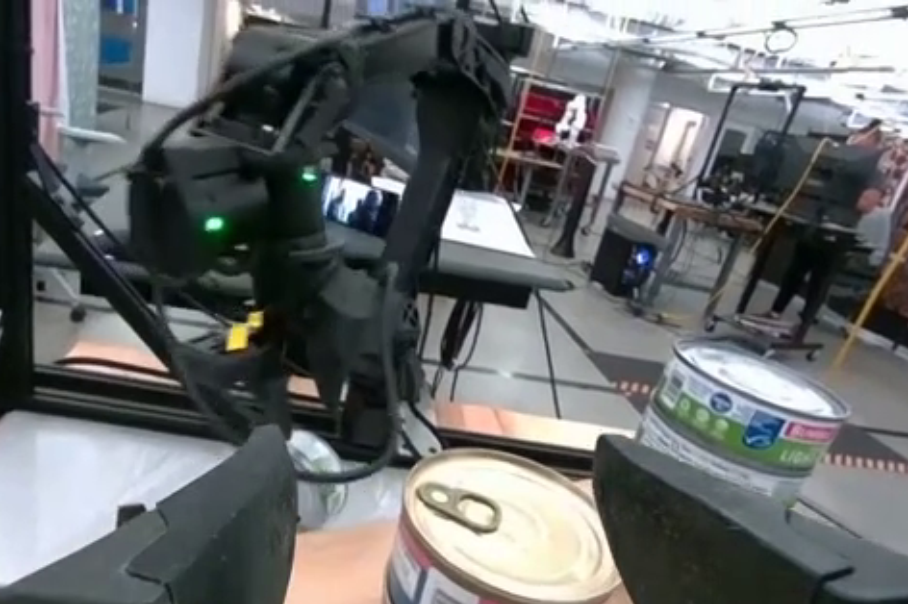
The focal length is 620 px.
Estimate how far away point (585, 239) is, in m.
5.135
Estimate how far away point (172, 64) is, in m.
5.093
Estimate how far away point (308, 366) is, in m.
0.450
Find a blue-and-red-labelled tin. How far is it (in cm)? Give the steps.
Position in the image: (504, 579)
Endpoints: (395, 547), (612, 590)
Span in pixels = √((612 - 395)² + (590 - 547)²) = 221 px
True span ≈ 7.6 cm
Distance from the camera = focal length · true span / span in pixels = 620 · 7.6 / 221 = 21.3 cm
